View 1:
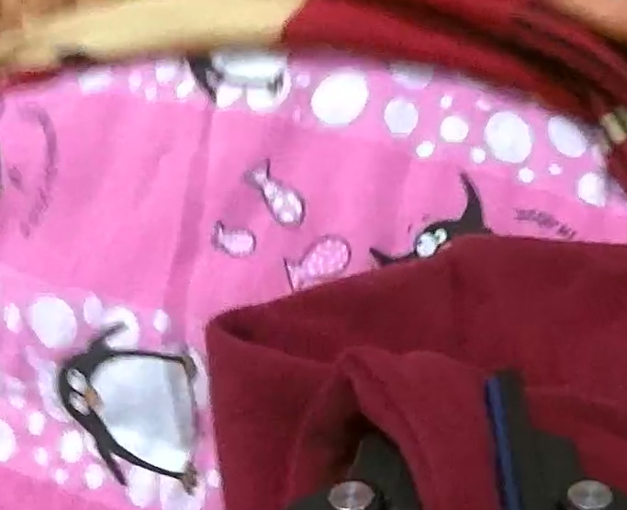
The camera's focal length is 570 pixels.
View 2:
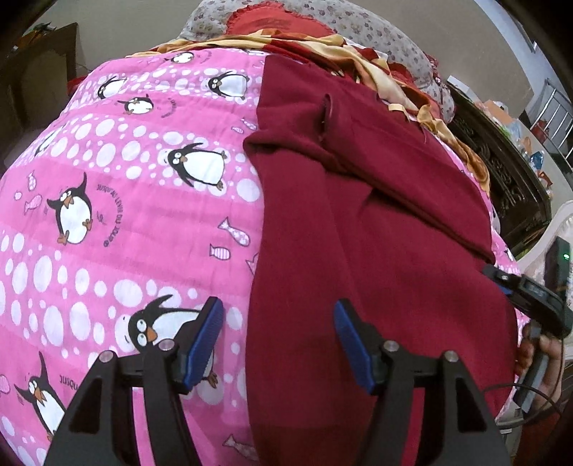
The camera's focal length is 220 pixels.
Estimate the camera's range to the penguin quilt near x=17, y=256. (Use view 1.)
17.8 centimeters

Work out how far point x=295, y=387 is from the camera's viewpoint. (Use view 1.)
12.5 centimeters

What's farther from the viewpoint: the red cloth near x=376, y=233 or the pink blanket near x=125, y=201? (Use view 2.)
the red cloth

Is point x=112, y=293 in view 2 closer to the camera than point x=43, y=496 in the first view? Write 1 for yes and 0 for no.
1

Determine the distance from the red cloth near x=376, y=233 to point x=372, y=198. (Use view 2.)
4.5 centimeters

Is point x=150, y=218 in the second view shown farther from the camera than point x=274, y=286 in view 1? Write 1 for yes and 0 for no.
0

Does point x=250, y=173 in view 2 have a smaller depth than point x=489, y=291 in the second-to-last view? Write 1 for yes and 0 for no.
0

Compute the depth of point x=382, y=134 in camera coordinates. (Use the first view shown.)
18.7 centimeters

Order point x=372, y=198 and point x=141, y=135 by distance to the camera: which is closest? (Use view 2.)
point x=141, y=135

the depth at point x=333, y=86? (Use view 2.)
20.7 centimeters

